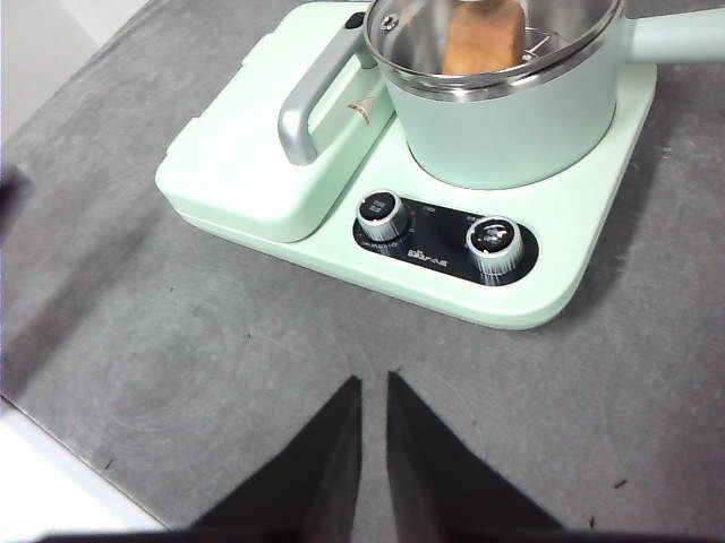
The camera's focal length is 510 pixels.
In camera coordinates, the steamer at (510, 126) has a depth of 310 mm.
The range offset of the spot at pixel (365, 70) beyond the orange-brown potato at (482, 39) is 66 mm.
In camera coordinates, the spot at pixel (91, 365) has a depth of 460 mm.
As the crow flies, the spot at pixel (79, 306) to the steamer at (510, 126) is 440 mm.
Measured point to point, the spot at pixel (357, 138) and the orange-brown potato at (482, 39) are 115 mm apart.
